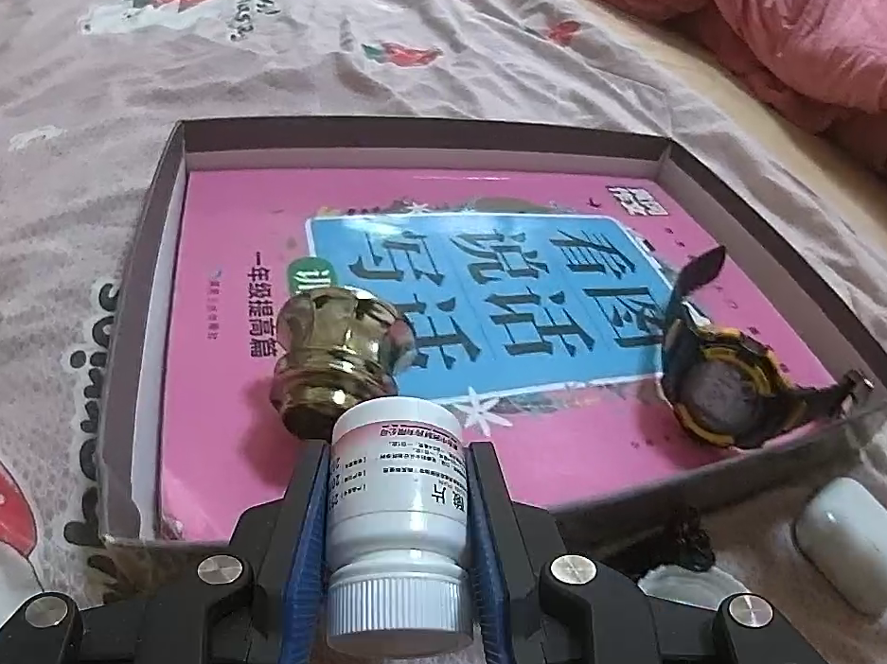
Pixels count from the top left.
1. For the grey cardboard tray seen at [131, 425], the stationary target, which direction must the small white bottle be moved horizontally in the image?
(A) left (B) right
(A) left
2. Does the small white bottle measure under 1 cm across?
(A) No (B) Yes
(A) No
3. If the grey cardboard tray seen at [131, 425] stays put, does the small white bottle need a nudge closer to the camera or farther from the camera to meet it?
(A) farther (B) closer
(A) farther
